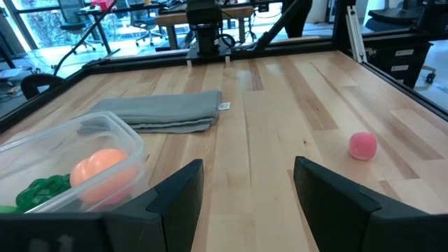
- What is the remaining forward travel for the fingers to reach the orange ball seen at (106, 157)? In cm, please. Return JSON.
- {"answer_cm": 8.4}
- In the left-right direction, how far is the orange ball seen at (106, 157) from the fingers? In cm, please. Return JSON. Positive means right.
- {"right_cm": -11.8}
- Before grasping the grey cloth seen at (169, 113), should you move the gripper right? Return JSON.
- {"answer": false}
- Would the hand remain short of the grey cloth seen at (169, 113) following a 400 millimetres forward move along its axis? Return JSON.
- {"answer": false}
